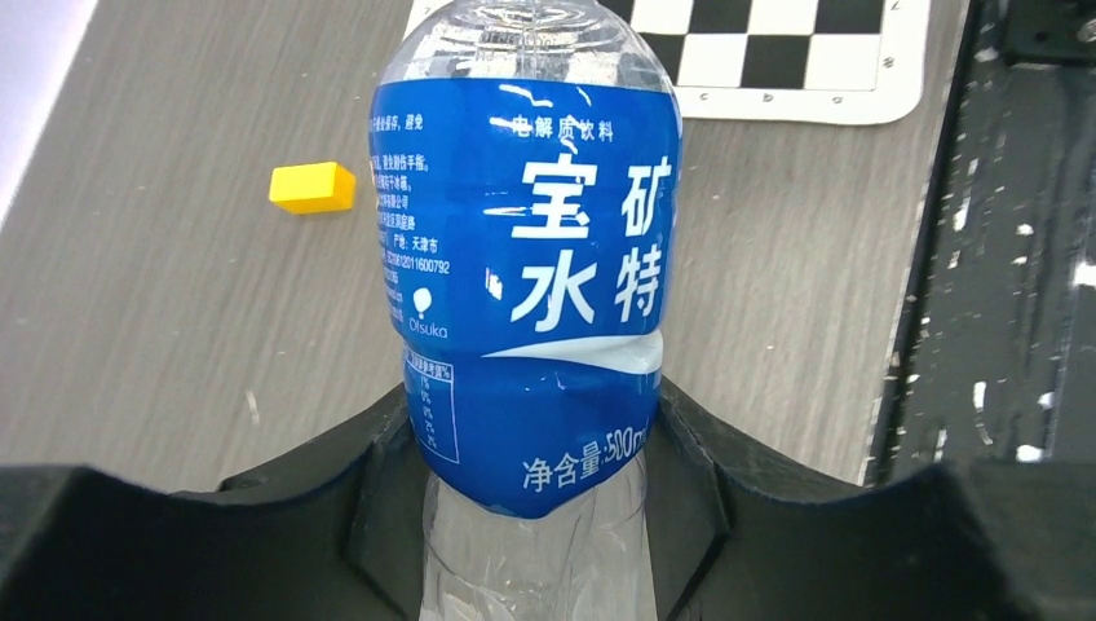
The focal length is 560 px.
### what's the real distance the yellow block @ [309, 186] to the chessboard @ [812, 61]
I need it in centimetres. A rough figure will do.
33 cm

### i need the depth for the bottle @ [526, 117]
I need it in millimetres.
81 mm

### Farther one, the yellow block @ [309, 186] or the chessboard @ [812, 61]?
The yellow block

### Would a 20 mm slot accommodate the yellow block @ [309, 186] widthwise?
No

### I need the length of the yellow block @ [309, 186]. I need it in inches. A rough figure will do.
2 in

